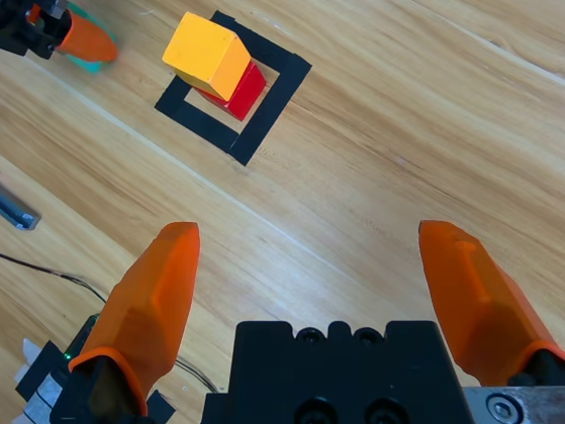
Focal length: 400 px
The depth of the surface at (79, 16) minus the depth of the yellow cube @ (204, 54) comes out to 4.6 cm.
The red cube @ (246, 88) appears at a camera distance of 31.0 cm.
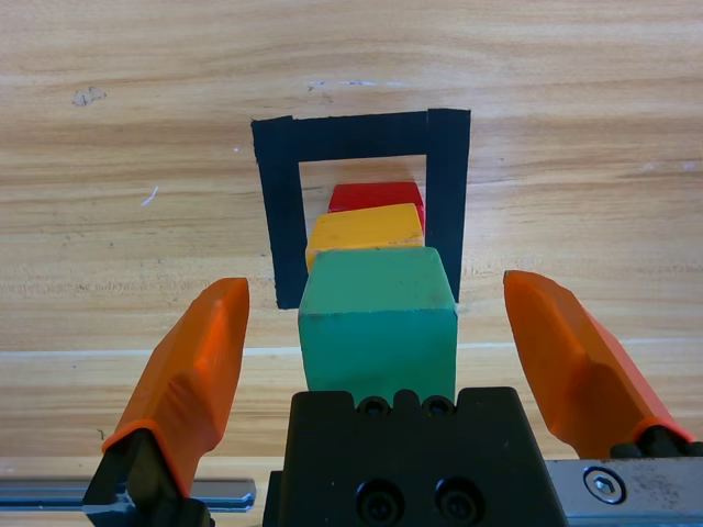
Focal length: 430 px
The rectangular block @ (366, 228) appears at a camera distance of 15.8 cm.
